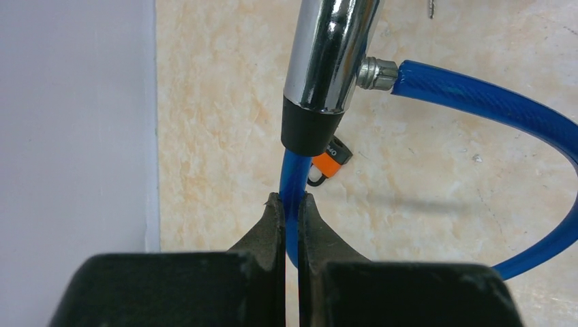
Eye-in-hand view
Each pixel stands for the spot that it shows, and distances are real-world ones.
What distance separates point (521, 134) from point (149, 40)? approx. 614 millimeters
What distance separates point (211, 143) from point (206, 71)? approx. 121 millimeters
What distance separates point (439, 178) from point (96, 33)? approx. 578 millimeters
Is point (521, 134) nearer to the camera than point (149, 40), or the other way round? point (521, 134)
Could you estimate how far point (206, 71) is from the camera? approx. 496 millimeters
